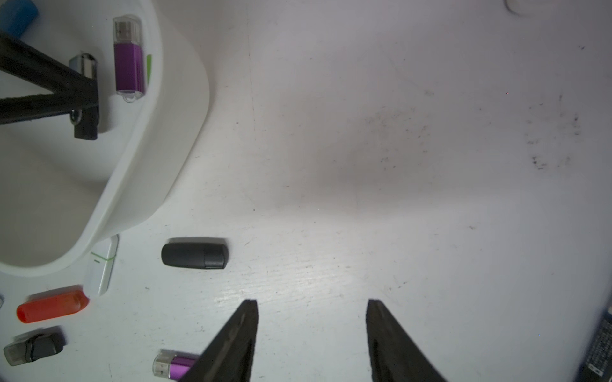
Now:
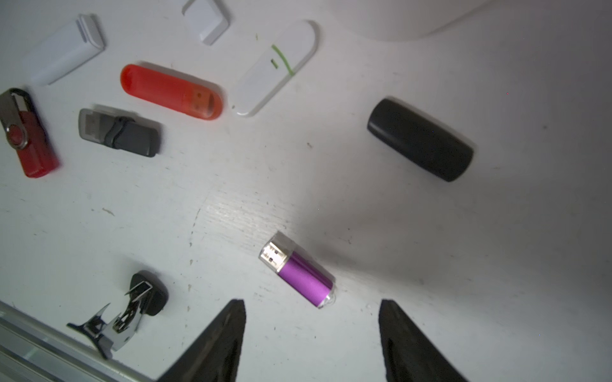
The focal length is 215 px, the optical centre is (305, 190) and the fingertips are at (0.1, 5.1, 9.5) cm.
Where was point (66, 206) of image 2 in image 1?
out of view
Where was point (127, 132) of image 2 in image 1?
[37, 346]
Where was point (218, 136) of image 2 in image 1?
[95, 313]
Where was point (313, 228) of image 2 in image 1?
[179, 334]
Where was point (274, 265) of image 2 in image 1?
[165, 374]
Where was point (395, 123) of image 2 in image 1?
[176, 254]
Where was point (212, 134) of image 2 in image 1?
[91, 314]
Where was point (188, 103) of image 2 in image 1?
[63, 308]
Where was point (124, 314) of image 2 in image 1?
out of view
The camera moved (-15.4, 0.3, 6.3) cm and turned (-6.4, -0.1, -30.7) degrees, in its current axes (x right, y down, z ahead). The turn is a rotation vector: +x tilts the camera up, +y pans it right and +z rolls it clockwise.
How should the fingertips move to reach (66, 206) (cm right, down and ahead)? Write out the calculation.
In image 1: out of view, so can't triangulate
Depth by eye ≈ 15.8 cm
Right of the camera ≈ -17.7 cm
Down from the camera ≈ 1.1 cm
From the fingertips = (right, down, depth) - fingertips = (-17.7, 1.1, 15.8) - (0.1, 5.1, 9.5) = (-17.8, -4.0, 6.3) cm
Between the fingers? no
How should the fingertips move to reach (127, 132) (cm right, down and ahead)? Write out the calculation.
In image 1: (37, 346)
Lens distortion: small
With the camera's turn undone = (37, 346) rotated by (6.4, 0.1, 30.7) degrees = (13, 165)
Disparity in x = 13 - 127 = -114 px
Pixels from centre = 13 - 305 = -292 px
Depth = (focal length · move right - pixels from centre · move ahead) / disparity = (215 · (-15.4) - (-292) · 6.3) / (-114) = (-3311 - (-1839.6)) / (-114) = -1471.4 / (-114) = 12.9 cm
Right of the camera ≈ -10.7 cm
Down from the camera ≈ -3.2 cm
From the fingertips = (right, down, depth) - fingertips = (-10.7, -3.2, 12.9) - (0.1, 5.1, 9.5) = (-10.8, -8.3, 3.4) cm
Between the fingers? no
